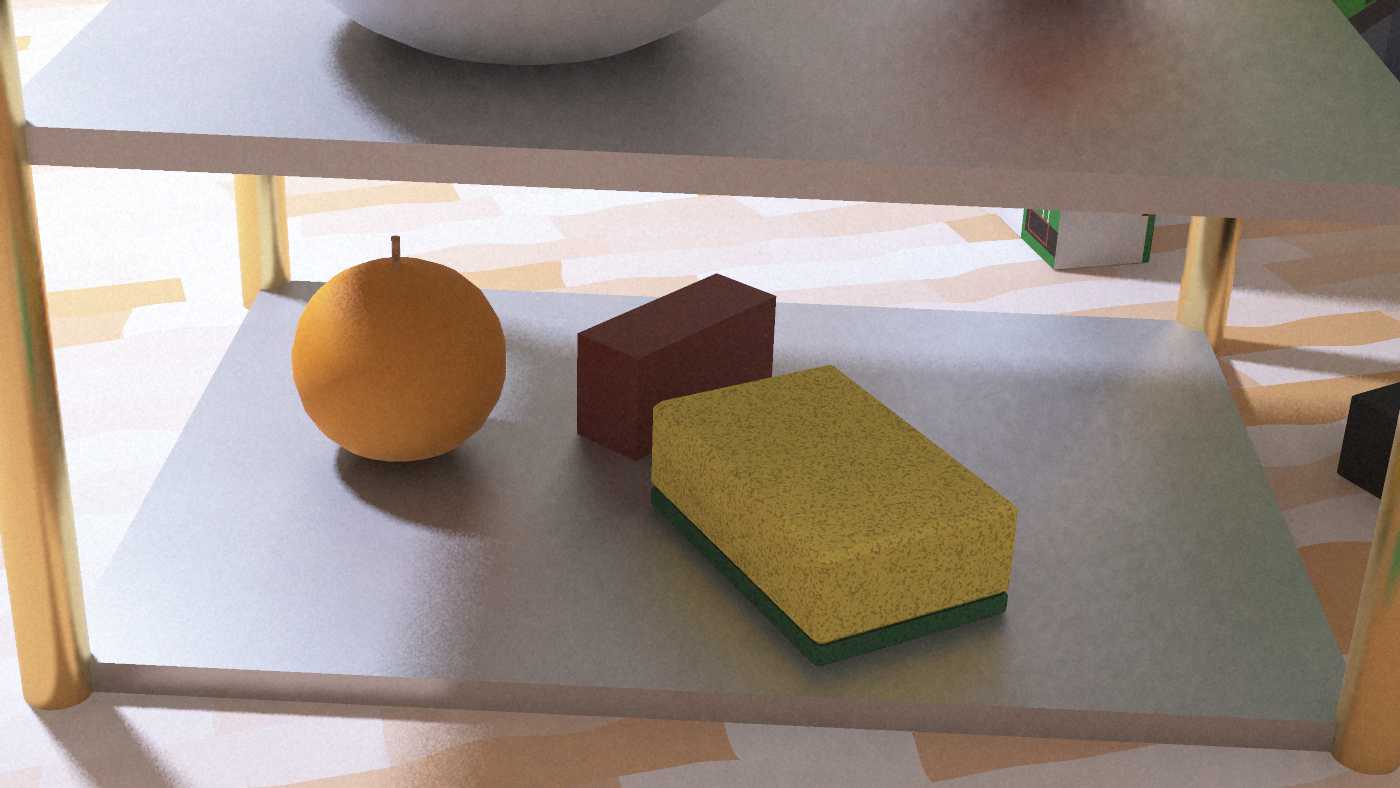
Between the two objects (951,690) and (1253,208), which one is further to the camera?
(951,690)

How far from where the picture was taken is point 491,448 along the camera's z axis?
62.8cm

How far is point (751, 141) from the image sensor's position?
0.463 metres

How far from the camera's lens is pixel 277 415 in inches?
25.28

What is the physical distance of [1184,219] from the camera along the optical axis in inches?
32.96

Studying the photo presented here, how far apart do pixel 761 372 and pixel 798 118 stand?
0.623 feet

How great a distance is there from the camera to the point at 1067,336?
28.06 inches

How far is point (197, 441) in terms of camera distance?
62.6cm

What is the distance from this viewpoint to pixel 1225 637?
54.8cm

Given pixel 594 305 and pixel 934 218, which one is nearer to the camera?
pixel 594 305

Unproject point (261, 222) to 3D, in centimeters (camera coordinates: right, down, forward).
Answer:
(-15.2, -5.9, 71.4)

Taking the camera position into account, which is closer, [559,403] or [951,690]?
[951,690]

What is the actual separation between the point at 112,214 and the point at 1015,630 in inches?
16.76

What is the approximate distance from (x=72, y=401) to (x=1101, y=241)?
37.9 centimetres

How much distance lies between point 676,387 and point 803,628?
0.394 feet

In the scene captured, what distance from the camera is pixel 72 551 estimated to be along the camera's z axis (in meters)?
0.504

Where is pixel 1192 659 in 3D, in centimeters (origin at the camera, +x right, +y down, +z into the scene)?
(12.8, 6.9, 53.8)

